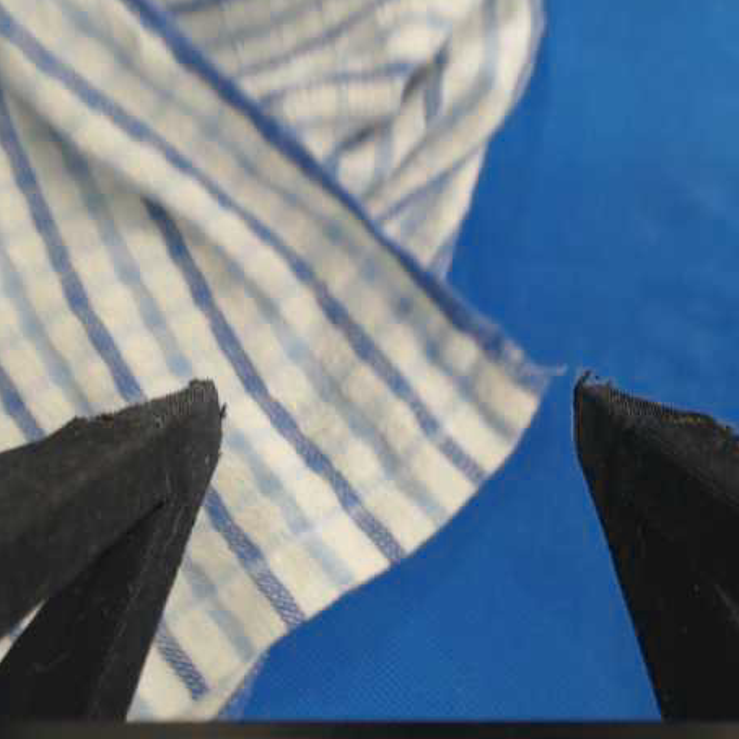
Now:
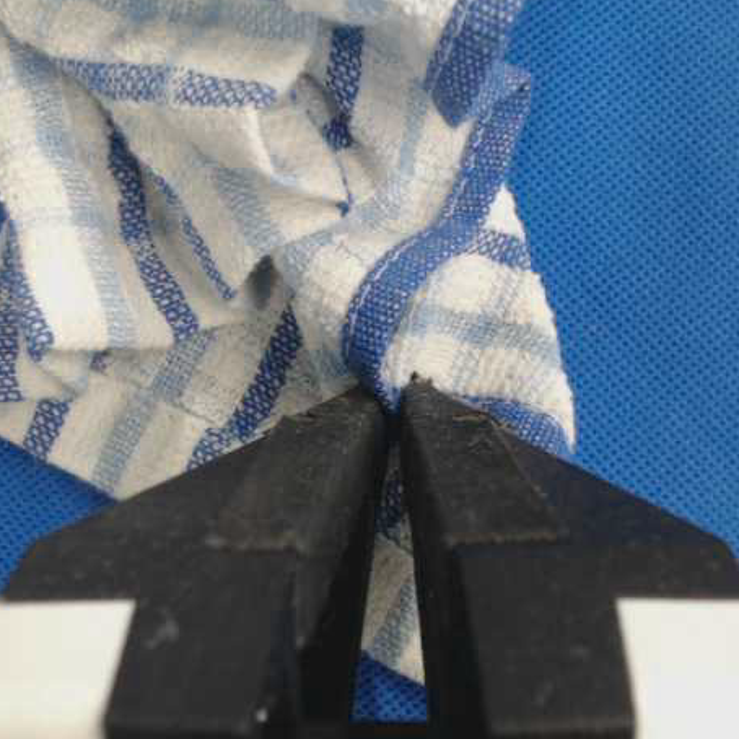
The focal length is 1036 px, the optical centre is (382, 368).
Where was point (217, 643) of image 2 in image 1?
on the gripper
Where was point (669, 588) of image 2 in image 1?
on the gripper
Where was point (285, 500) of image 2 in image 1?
on the gripper
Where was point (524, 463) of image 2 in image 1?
on the gripper
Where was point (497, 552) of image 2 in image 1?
on the gripper
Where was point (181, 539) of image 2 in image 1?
on the gripper
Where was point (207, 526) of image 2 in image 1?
on the gripper
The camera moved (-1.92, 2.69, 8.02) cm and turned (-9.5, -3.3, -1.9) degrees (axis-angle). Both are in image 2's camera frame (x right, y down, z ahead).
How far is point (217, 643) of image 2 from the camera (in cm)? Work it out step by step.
In image 1: it moves with the camera, so can't triangulate
Depth ≈ 7.3 cm
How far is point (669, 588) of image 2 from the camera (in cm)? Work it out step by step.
In image 1: it moves with the camera, so can't triangulate
Depth ≈ 7.8 cm
